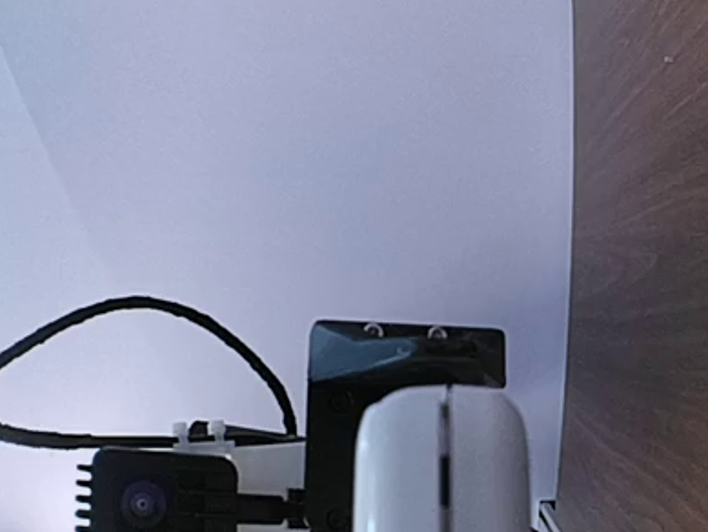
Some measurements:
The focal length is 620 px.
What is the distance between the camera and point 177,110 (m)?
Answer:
Approx. 0.763 m
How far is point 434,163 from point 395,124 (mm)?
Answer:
Approx. 66 mm
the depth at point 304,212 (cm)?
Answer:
Approx. 73.2 cm
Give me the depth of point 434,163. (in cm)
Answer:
Approx. 71.7 cm
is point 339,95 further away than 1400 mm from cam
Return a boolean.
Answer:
False
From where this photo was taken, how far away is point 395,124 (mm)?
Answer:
Approx. 727 mm
